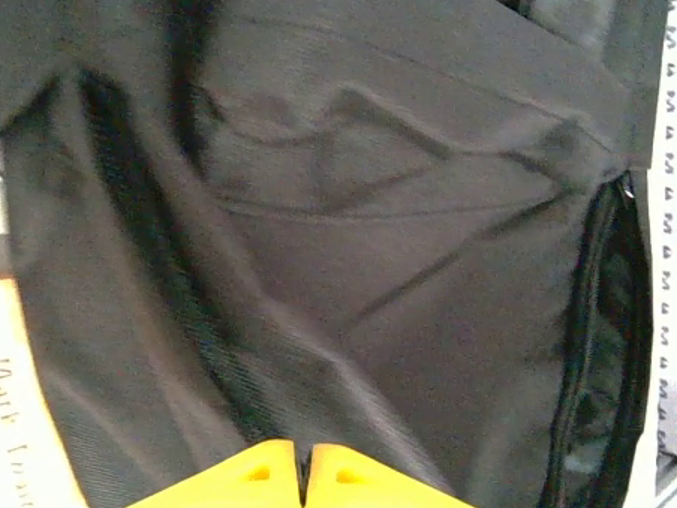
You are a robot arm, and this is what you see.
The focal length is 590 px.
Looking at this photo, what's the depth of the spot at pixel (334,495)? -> 73 mm.
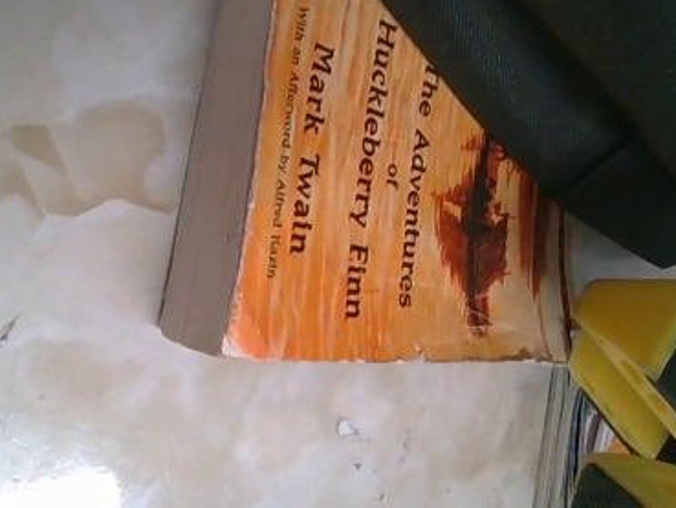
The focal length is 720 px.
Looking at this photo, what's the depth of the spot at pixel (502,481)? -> 331 mm.
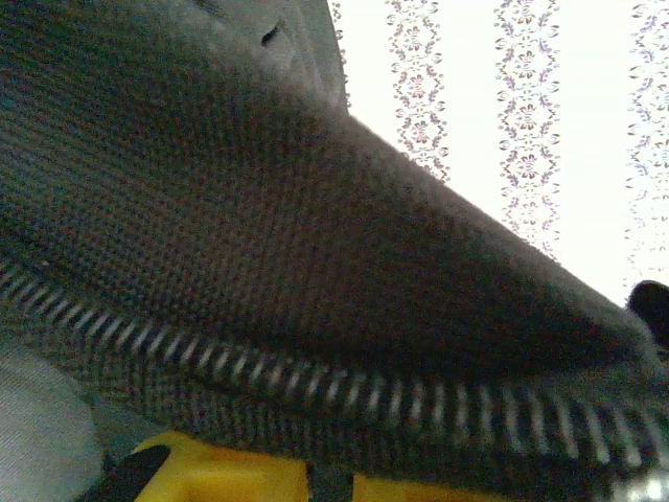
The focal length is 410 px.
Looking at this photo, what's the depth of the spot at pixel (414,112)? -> 560 mm.
